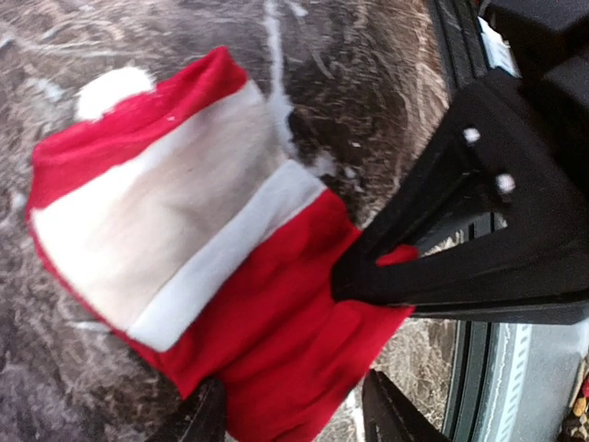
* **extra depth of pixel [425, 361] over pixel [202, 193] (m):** 0.050
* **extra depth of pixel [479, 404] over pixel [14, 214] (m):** 0.101
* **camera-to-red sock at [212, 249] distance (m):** 0.094
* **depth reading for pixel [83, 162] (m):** 0.078
